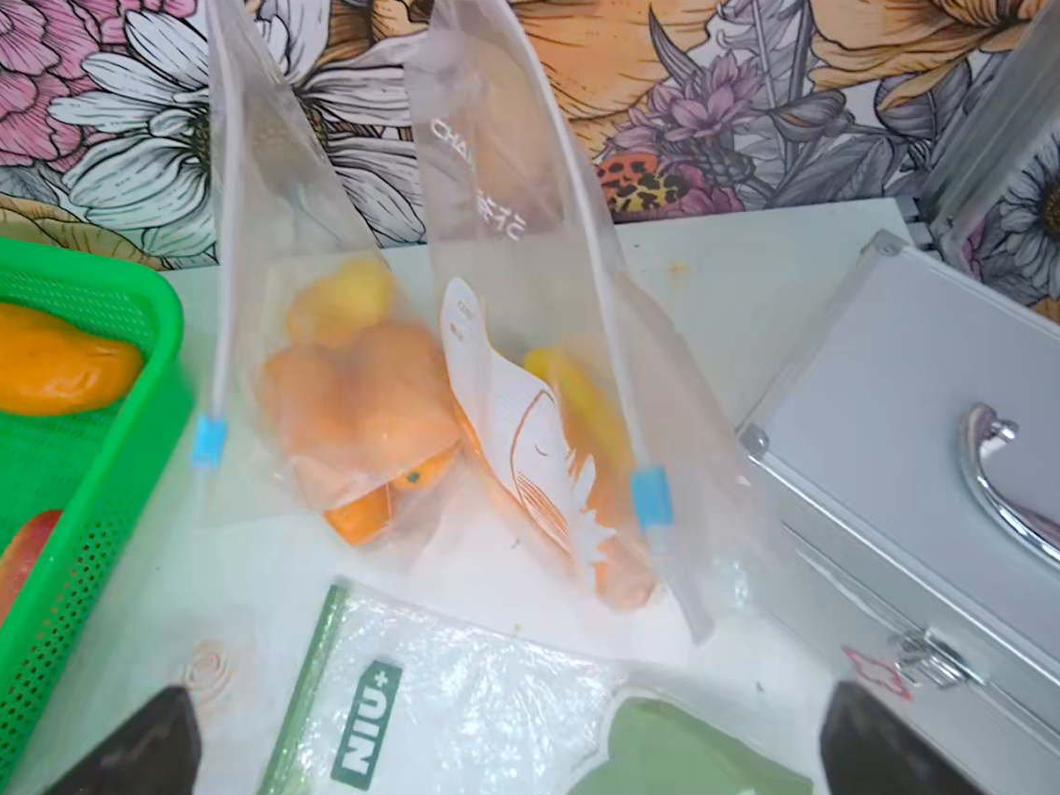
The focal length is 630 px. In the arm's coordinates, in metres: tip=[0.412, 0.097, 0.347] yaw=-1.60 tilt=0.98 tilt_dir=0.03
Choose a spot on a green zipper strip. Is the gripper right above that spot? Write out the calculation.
Green zipper strip: pixel (276, 786)
Where the gripper would land: (554, 729)
Offset right in the image ≈ -0.169 m
Offset up in the image ≈ -0.030 m
Image right, in the arm's axes = (cos(yaw), sin(yaw)) = (cos(-1.60), sin(-1.60)) = (-0.029, -1.000)
Image up, in the arm's axes = (-sin(yaw), cos(yaw)) = (1.000, -0.029)
Move = offset right × image right + offset up × image up = -0.169 × (-0.029, -1.000) + (-0.030) × (1.000, -0.029) = (-0.025, 0.170) m
New position = tip + move = (0.412, 0.097) + (-0.025, 0.170) = (0.387, 0.267) m
Length of the move = √((-0.025)² + 0.170²) = 0.172 m
Lined up (within 0.02 m)? 0.172 ≥ 0.02, so no
